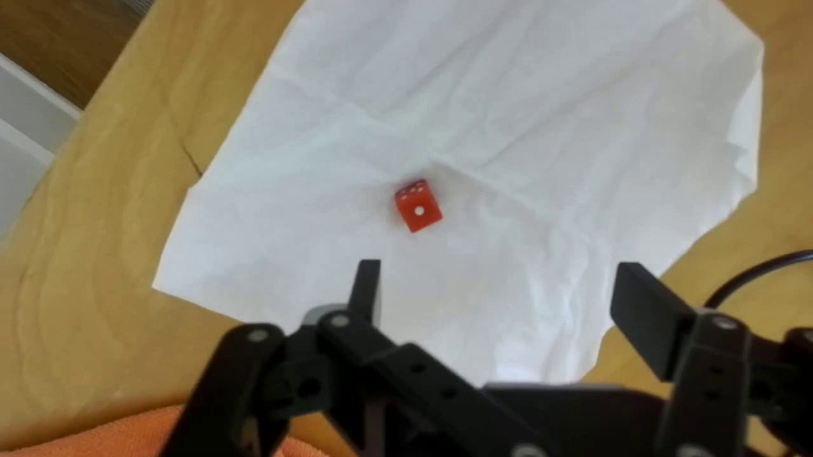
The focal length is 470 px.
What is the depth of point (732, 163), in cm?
19.8
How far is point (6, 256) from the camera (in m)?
0.20
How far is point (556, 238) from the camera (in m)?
0.21
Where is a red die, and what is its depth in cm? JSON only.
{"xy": [416, 204], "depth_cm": 18.7}
